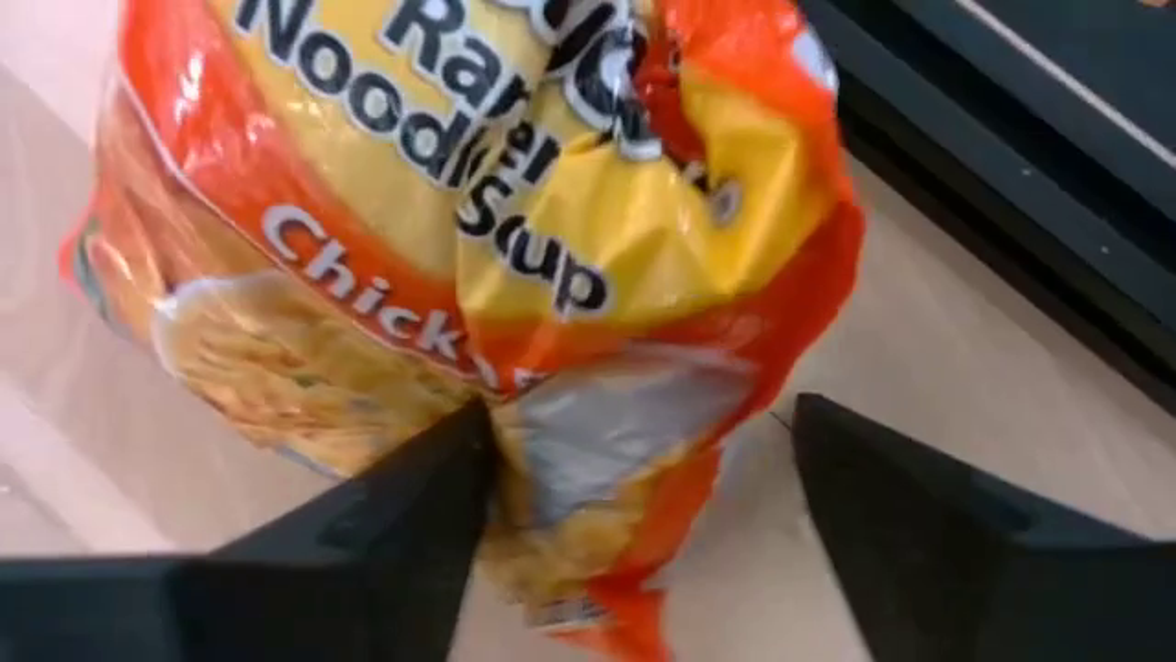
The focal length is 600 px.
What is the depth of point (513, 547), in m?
0.10
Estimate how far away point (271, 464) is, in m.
0.11
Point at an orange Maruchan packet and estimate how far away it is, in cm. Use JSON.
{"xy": [451, 201], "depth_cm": 7.3}
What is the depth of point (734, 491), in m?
0.10
